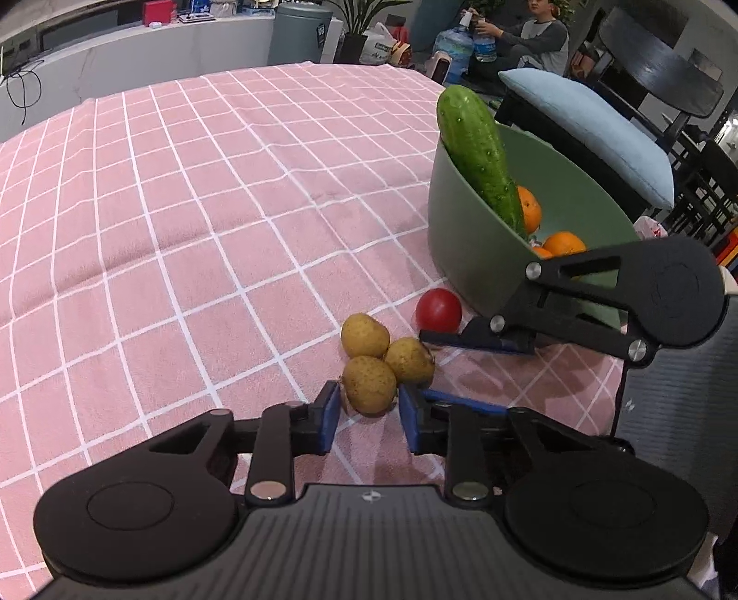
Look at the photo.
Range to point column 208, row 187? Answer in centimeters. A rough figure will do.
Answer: approximately 23 centimeters
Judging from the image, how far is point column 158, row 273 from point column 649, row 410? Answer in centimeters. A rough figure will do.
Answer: approximately 26 centimeters
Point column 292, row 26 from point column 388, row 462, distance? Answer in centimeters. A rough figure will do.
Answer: approximately 158 centimeters
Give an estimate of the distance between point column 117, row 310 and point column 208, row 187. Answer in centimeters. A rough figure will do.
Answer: approximately 12 centimeters
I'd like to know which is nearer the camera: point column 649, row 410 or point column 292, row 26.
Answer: point column 649, row 410
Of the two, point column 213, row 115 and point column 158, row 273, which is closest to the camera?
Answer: point column 158, row 273
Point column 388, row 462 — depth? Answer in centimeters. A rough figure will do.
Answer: approximately 16 centimeters
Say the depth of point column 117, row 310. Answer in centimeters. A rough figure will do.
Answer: approximately 16 centimeters
